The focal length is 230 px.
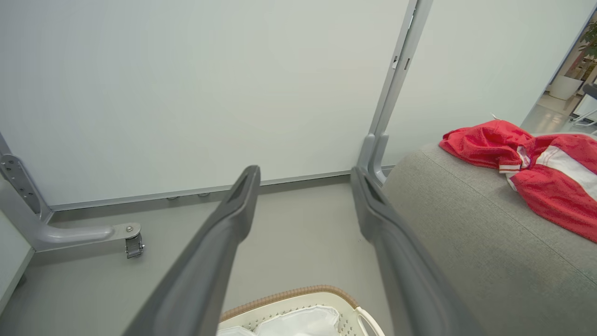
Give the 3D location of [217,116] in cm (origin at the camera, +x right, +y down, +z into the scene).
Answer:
(-21.1, -11.3, 59.1)

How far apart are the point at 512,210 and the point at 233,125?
632 millimetres

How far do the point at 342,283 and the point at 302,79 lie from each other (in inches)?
21.68

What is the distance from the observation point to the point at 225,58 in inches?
20.65

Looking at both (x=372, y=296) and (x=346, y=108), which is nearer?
(x=372, y=296)

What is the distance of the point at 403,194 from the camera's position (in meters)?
0.570

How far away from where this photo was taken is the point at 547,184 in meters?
0.360

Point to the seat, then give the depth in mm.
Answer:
(466, 242), 428 mm

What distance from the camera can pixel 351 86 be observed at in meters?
0.692

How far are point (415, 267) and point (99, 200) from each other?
0.782m

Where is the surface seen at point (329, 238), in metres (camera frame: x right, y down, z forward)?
(0.096, 0.240, 0.700)

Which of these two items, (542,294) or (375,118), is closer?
(542,294)

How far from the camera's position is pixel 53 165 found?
0.505 metres

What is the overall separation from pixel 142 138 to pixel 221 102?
213 millimetres

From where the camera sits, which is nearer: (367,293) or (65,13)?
(65,13)

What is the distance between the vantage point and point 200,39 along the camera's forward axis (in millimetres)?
486

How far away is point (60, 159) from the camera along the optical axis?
19.89 inches

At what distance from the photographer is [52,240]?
462mm
